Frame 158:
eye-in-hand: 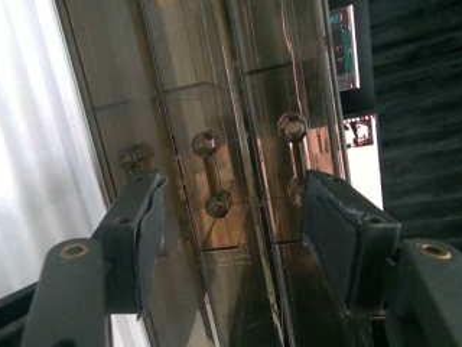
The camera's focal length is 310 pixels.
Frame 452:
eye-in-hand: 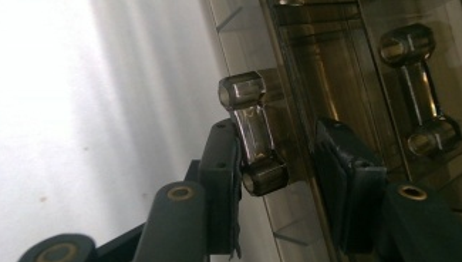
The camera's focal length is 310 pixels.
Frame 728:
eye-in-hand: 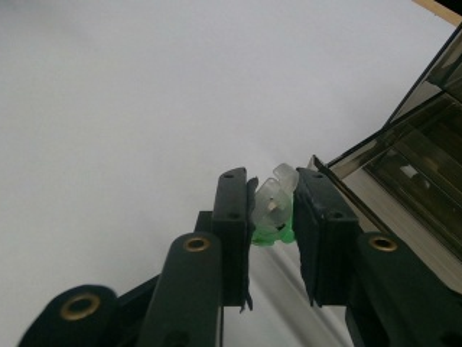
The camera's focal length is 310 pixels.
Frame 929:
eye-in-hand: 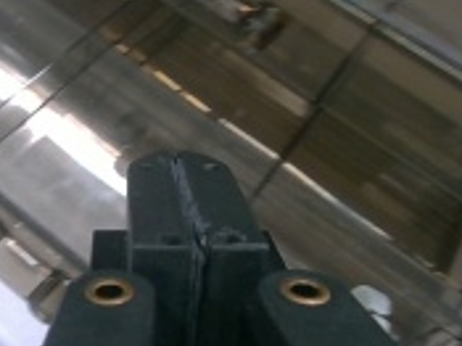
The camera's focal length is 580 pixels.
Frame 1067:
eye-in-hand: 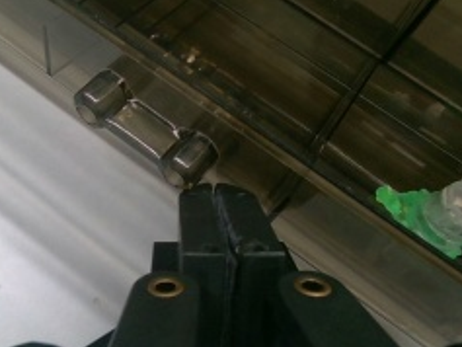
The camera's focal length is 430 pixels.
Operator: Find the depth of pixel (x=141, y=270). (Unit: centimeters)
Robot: 13.1 centimeters.
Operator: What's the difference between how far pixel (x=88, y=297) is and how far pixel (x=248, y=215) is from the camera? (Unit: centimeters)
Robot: 3.8 centimeters.
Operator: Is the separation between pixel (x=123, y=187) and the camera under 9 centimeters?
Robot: No.
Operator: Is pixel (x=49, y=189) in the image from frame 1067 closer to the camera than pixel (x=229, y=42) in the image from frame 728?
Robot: Yes.
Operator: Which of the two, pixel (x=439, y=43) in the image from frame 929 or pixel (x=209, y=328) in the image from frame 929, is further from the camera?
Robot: Pixel (x=439, y=43) in the image from frame 929.
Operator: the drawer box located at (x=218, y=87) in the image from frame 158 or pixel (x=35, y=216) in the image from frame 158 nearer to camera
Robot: Pixel (x=35, y=216) in the image from frame 158.
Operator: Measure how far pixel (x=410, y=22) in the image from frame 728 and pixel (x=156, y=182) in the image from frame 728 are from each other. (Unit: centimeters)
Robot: 34.5 centimeters.
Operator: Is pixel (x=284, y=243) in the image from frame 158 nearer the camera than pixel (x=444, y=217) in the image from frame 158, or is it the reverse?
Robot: Pixel (x=284, y=243) in the image from frame 158.
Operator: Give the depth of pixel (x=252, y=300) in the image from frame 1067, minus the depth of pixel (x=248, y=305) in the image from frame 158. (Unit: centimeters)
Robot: -6.1 centimeters.
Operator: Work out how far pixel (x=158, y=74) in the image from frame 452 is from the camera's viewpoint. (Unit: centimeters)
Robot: 13.6 centimeters.
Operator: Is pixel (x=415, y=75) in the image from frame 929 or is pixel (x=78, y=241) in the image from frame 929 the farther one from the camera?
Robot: Pixel (x=78, y=241) in the image from frame 929.
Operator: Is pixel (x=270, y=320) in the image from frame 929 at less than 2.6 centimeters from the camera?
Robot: No.
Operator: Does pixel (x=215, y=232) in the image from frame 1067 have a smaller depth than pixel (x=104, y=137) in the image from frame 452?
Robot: Yes.
